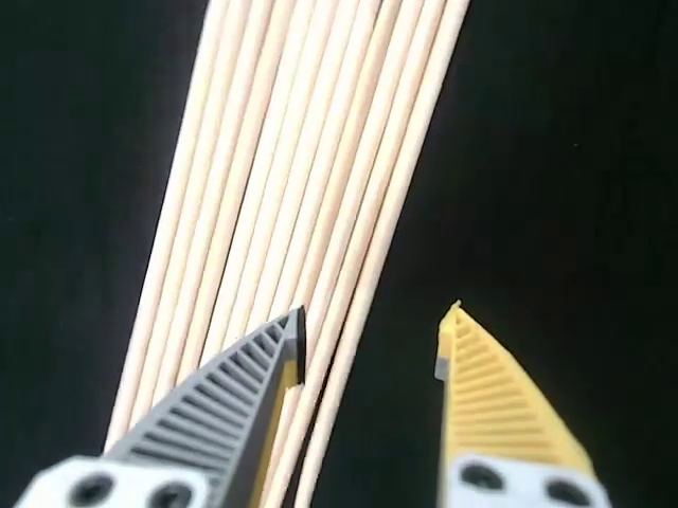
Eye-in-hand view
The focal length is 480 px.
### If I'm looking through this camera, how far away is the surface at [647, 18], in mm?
119 millimetres

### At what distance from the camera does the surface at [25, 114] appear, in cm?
13.8 centimetres

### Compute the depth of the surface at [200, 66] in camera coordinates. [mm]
130 millimetres

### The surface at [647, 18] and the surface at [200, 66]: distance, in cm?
11.5 centimetres

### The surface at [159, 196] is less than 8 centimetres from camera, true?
no

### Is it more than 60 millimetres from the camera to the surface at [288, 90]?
yes

